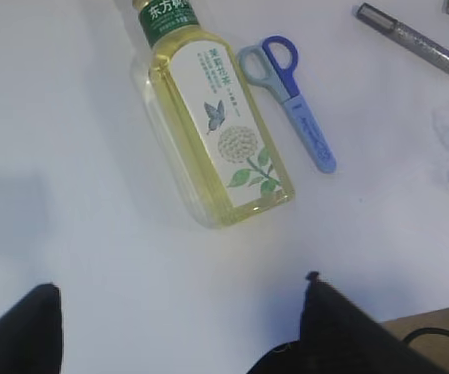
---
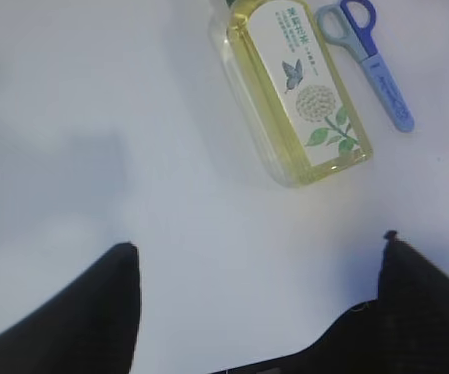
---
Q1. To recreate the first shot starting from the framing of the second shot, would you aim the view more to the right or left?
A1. right

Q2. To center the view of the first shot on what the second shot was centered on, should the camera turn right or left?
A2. left

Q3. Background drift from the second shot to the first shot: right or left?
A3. left

